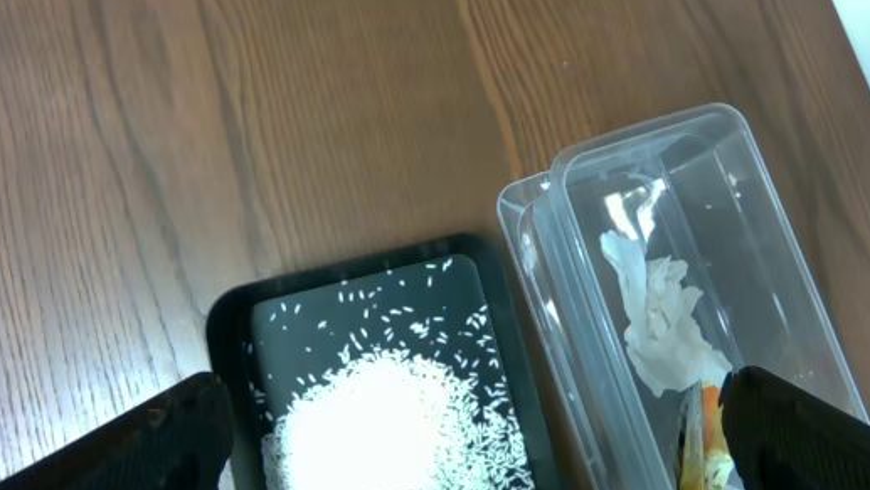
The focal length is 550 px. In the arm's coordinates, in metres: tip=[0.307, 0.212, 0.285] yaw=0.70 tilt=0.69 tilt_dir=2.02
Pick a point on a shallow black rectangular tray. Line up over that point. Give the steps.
Shallow black rectangular tray: at (231, 325)
Going straight down, the gripper lands at: (383, 339)
Offset right in the image ≈ -0.101 m
Offset up in the image ≈ 0.008 m
Image right, in the arm's axes = (cos(yaw), sin(yaw)) = (cos(0.70), sin(0.70)) = (0.765, 0.644)
Image up, in the arm's axes = (-sin(yaw), cos(yaw)) = (-0.644, 0.765)
Move = offset right × image right + offset up × image up = -0.101 × (0.765, 0.644) + 0.008 × (-0.644, 0.765) = (-0.082, -0.059) m
Target = tip + move = (0.307, 0.212) + (-0.082, -0.059) = (0.225, 0.153) m
Distance to move = √((-0.082)² + (-0.059)²) = 0.101 m
Lined up before the move (within 0.02 m)? 0.101 ≥ 0.02, so no
